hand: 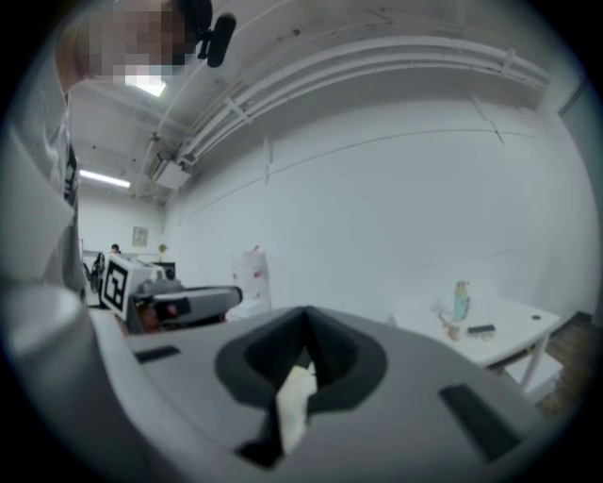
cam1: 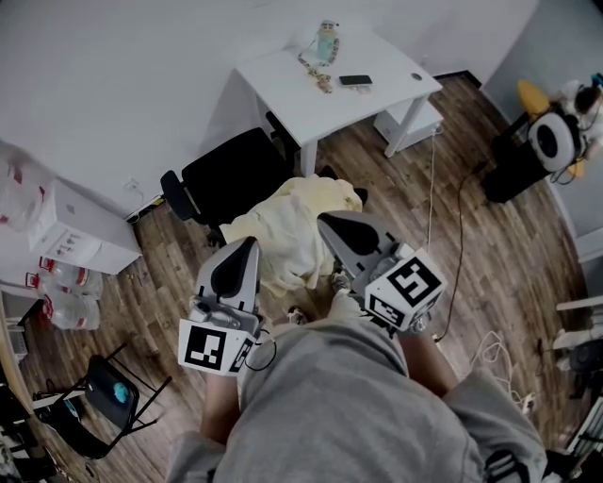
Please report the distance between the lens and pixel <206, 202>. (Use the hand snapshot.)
I'd say 1.99 metres.

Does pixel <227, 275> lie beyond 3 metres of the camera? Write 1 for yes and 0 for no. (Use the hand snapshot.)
0

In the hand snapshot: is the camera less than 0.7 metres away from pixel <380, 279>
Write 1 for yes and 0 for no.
0

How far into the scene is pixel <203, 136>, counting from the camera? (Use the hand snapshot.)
1.29 metres.

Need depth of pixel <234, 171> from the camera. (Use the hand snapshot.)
Pixel <234, 171> sits about 1.78 metres away.

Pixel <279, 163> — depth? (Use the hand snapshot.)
Estimated at 1.39 metres.

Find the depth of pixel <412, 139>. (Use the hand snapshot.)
Roughly 0.85 metres.

